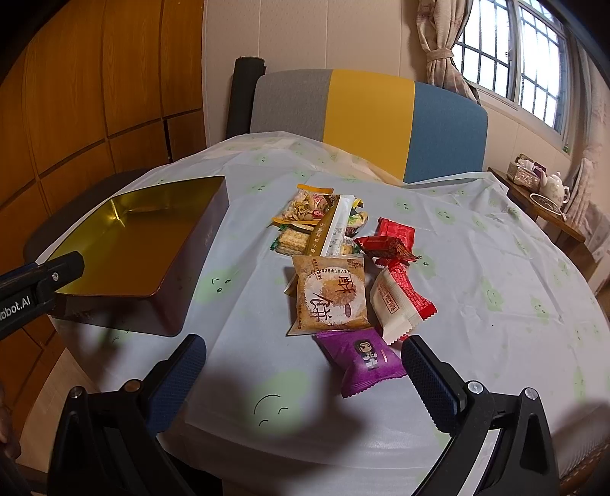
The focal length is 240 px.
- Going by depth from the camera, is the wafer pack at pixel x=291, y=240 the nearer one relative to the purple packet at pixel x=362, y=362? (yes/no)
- No
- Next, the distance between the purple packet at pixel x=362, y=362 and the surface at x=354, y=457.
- 7.3 cm
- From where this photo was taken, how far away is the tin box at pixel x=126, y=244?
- 30.2 cm
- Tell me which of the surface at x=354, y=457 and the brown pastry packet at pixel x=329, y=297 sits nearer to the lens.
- The surface at x=354, y=457
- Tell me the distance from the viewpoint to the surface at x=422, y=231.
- 35.2 cm
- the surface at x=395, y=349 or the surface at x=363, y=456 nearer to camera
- The surface at x=363, y=456
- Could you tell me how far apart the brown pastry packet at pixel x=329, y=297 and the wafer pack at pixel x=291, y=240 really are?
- 10.1 cm
